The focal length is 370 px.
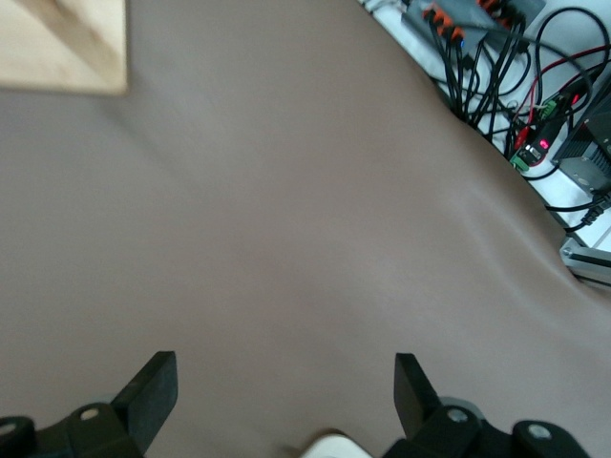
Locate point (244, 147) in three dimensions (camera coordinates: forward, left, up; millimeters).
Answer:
(461, 79, 107)

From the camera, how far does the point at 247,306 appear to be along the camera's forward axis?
19.04 inches

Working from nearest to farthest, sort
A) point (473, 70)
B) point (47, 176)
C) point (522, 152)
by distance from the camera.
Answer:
point (47, 176) < point (473, 70) < point (522, 152)

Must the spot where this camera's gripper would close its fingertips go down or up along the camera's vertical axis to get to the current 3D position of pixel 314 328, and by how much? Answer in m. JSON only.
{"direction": "down", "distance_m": 0.067}

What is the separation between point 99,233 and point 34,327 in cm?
14.0

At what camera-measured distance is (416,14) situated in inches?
17.99

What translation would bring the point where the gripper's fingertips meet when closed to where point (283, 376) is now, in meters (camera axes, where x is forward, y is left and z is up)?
(0.337, 0.024, -0.133)

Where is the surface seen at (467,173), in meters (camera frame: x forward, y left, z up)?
(0.510, -0.220, 0.083)

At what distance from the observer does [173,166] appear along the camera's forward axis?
45.1cm

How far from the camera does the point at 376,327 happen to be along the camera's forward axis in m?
0.52

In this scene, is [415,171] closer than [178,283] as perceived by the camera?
No

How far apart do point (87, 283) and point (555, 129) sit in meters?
0.65

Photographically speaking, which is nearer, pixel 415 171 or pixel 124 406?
pixel 124 406

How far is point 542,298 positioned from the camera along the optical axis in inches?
21.63

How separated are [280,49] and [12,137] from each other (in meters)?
0.33

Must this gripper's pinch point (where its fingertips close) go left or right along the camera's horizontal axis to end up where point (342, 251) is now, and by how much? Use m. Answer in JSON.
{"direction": "right", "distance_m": 0.055}

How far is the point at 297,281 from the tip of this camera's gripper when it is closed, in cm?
32.6

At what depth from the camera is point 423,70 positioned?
0.49 meters

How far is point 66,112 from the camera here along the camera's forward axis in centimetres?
42.6

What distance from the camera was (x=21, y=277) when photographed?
0.44 metres

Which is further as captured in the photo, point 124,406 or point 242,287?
point 242,287

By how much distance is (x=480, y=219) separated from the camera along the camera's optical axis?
1.709 feet

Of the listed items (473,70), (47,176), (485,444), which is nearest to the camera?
(485,444)

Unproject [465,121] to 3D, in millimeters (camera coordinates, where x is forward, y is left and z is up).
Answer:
(501, -213, 152)

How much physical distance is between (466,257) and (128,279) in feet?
1.49

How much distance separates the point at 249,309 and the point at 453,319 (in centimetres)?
29.1

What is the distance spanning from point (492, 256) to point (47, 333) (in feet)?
1.96
